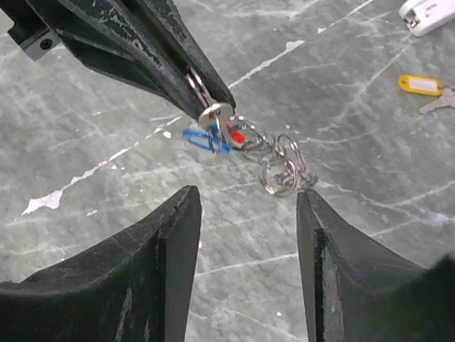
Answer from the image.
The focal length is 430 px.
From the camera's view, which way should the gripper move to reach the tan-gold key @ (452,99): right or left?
right
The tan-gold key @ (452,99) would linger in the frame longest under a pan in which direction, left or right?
right
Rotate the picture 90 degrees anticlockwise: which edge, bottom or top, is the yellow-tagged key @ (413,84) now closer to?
top
